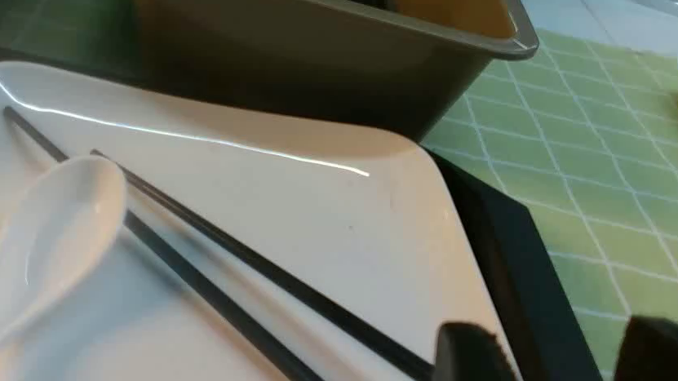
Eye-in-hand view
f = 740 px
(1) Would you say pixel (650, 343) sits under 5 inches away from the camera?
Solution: yes
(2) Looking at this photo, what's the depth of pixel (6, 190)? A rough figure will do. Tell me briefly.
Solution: Maybe 12 inches.
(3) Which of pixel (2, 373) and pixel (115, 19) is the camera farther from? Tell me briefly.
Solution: I think pixel (115, 19).
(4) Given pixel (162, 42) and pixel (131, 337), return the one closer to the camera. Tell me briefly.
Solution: Pixel (131, 337), by the look of it.
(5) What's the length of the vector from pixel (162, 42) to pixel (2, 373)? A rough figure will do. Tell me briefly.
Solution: 8 inches or so.
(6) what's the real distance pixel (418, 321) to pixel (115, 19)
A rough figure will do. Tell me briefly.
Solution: approx 11 inches
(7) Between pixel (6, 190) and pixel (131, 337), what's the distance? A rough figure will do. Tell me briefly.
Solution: Straight line: 4 inches.
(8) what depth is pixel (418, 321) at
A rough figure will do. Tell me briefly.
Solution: Maybe 12 inches.
